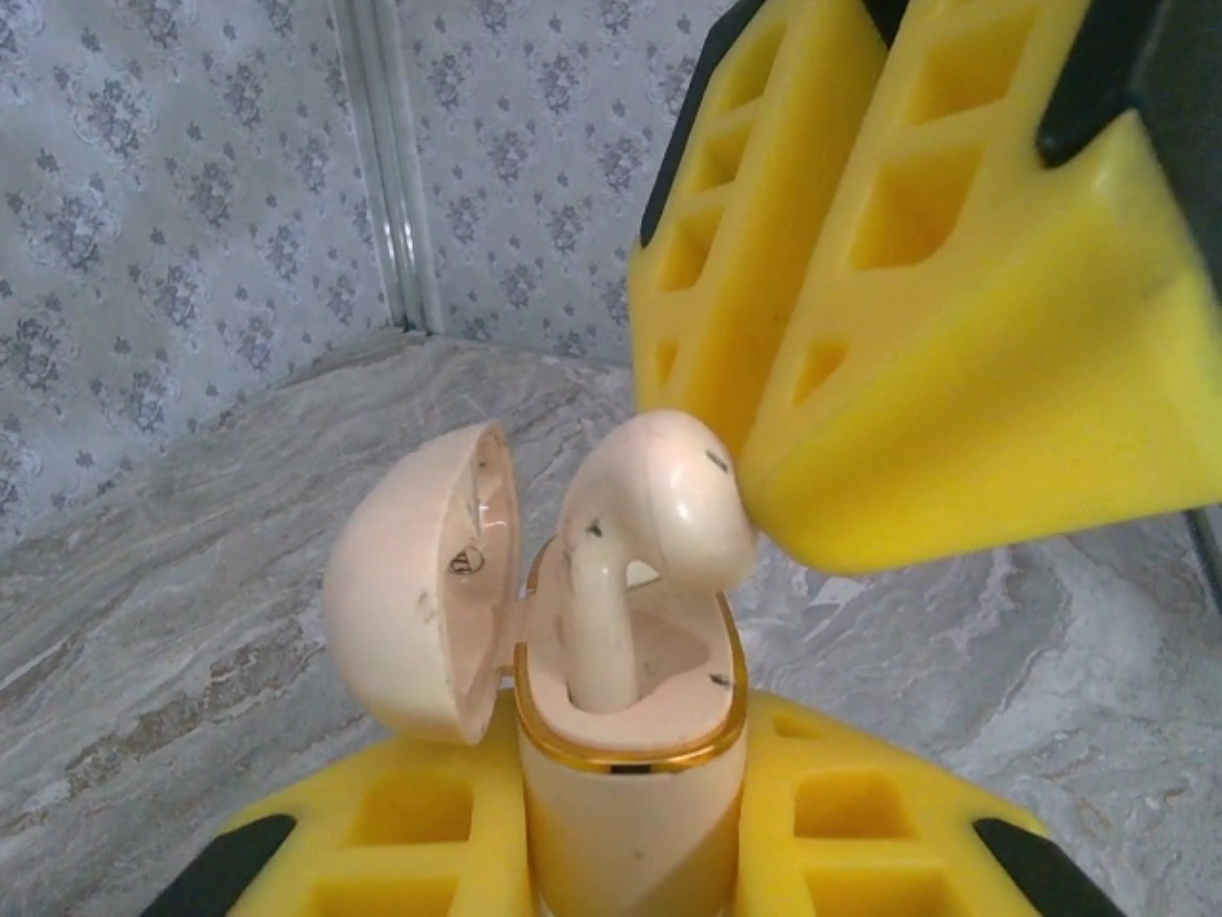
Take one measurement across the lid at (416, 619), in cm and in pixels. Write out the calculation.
True span ~ 2.9 cm
Edge pixels: (404, 732), (437, 438)
Apparent span = sqrt((437 - 404)**2 + (732 - 438)**2) = 296 px
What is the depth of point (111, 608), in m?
0.431
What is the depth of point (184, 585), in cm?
44.8
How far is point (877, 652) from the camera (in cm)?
39.6
